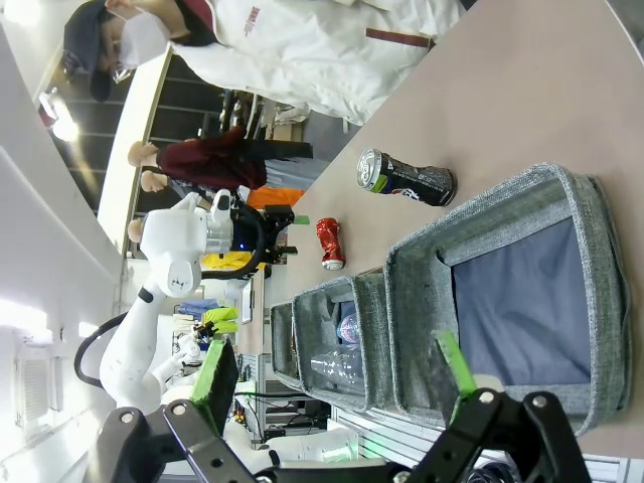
- the point at [208, 249] depth from viewpoint: 27 in.
- distance from the point at [405, 371] to the point at [93, 323]: 179 in.
- more distant: the point at [93, 323] or the point at [609, 167]: The point at [93, 323].
- the point at [208, 249] to the point at [460, 254] dist: 18 in.
- dist the point at [609, 167] to the point at [315, 99]: 28 in.
